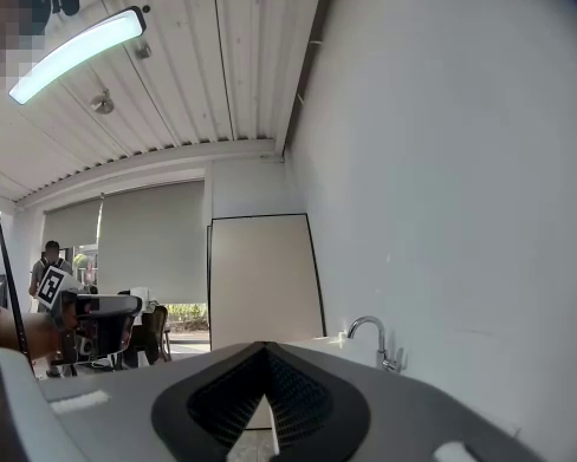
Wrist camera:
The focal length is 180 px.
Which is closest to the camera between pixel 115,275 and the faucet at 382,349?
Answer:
The faucet at 382,349.
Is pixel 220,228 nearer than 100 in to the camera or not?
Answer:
Yes.
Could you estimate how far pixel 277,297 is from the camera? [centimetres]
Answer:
Around 138.8 cm.
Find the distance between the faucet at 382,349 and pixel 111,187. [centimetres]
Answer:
Around 346.1 cm.
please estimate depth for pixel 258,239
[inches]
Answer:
Around 63.2 in.
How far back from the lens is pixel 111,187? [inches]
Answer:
Around 75.6 in.
